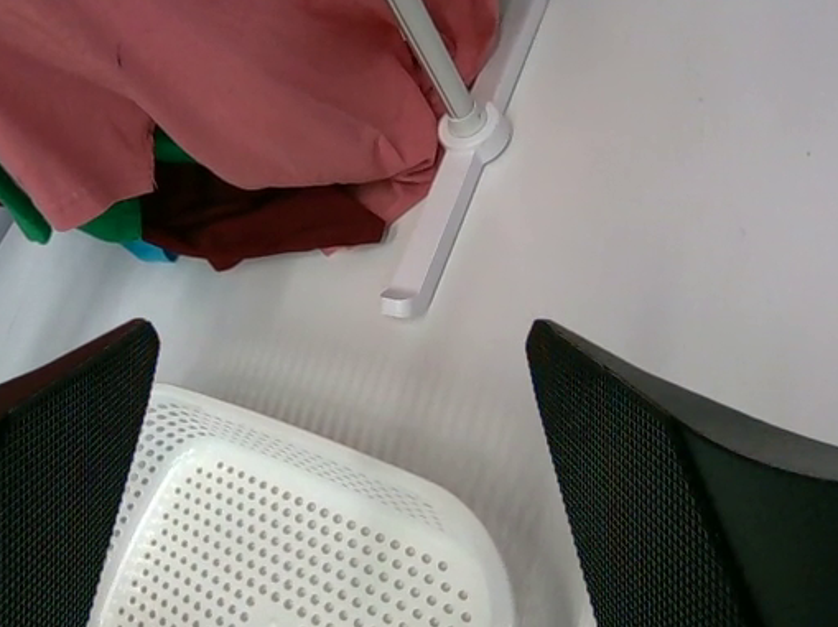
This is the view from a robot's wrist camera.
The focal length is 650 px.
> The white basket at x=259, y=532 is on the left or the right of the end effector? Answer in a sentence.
Compared with the jaws, the white basket is off to the left.
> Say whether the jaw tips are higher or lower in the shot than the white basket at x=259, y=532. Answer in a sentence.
In the shot, the jaw tips appear higher than the white basket at x=259, y=532.
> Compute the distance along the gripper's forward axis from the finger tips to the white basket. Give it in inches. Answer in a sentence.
For the fingertips to be even with the white basket, the arm must advance 2.2 in.
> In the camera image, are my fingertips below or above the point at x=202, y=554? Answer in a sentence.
In the camera image, the fingertips are above the point at x=202, y=554.
